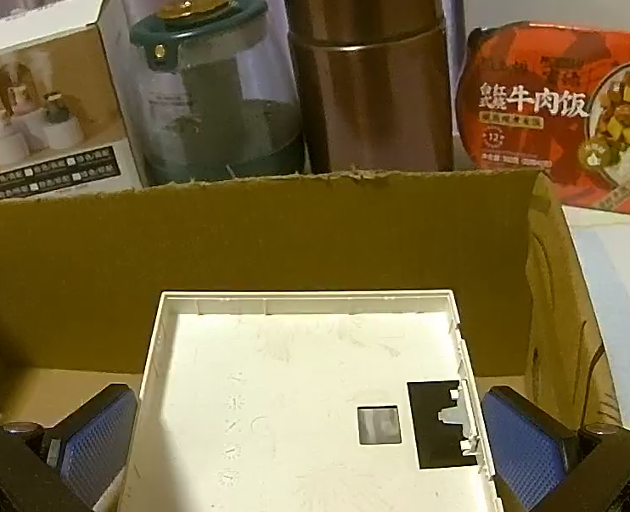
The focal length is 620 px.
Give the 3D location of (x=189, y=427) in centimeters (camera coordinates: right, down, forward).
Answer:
(-2.9, 4.0, 14.1)

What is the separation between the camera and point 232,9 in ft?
1.390

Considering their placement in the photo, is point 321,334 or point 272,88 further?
point 272,88

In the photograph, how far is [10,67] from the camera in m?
0.383

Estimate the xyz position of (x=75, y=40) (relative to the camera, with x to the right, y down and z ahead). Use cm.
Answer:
(-15.9, -14.3, 38.4)

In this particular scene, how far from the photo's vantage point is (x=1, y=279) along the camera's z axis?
337 millimetres

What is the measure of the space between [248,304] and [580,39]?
34.6 centimetres

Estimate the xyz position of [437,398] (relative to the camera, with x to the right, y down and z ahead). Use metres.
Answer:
(0.030, 0.035, 0.150)

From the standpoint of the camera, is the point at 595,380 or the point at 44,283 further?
the point at 44,283

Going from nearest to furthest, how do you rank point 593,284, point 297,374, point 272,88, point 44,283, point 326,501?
point 326,501 → point 297,374 → point 44,283 → point 593,284 → point 272,88

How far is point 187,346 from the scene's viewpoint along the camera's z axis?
15.9 centimetres

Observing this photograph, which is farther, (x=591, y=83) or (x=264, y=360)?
(x=591, y=83)

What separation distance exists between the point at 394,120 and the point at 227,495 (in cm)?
34.2

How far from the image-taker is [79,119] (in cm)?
41.5

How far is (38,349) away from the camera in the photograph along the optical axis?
37.2cm

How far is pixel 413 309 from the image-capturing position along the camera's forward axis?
0.172 meters

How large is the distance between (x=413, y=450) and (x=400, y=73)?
320 millimetres

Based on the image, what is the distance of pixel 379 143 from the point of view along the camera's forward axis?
0.442 meters

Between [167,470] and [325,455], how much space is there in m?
0.035

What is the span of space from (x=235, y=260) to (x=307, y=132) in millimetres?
194

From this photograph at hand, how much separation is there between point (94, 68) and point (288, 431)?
0.336 meters

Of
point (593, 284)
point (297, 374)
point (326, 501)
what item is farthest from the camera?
point (593, 284)

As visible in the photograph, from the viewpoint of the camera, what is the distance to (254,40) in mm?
417
